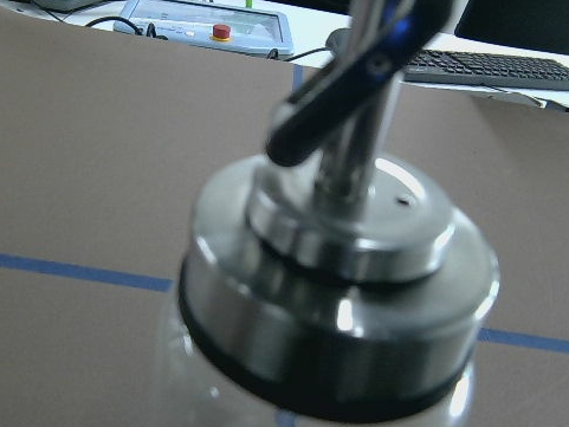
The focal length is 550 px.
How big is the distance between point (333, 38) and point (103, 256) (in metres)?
0.836

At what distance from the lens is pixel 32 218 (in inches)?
13.02

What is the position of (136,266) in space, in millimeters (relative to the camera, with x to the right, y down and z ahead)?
(-85, 31, 313)

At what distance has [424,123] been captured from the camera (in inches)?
22.34

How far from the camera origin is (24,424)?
224 mm

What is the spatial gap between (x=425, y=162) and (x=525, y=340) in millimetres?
206

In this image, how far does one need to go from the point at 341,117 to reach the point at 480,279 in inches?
1.40

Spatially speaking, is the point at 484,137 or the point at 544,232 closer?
the point at 544,232

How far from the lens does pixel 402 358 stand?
82 mm

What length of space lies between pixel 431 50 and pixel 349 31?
111.2 cm

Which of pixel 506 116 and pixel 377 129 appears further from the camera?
pixel 506 116

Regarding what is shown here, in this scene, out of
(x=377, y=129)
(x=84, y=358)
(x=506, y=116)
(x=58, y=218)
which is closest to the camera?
(x=377, y=129)

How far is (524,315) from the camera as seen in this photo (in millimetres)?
346

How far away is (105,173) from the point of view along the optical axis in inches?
15.17

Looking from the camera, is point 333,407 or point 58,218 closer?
point 333,407

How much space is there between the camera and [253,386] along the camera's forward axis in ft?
0.295

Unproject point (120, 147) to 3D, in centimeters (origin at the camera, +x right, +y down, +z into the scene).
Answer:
(-12.7, -5.1, 41.8)

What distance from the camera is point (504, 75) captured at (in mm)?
1048

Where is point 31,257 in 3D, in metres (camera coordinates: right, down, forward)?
(-0.142, 0.025, 0.303)

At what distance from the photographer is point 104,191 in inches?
14.47

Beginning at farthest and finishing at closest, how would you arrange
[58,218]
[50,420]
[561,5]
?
[561,5], [58,218], [50,420]

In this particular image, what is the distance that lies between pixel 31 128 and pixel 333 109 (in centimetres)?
39.9

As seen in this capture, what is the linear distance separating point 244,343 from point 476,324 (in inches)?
1.43
